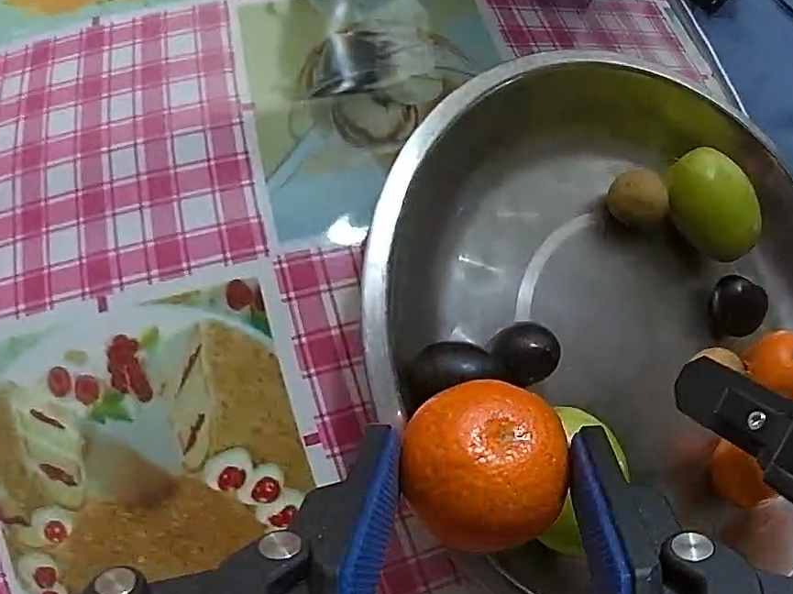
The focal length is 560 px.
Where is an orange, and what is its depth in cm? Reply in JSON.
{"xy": [487, 467], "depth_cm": 11.0}
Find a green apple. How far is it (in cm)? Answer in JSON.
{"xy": [710, 197], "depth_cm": 21.5}
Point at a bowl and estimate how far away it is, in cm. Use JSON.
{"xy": [492, 226], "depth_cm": 21.0}
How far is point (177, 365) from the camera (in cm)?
15.9
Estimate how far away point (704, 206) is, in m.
0.217
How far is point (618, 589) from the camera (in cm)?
7.0
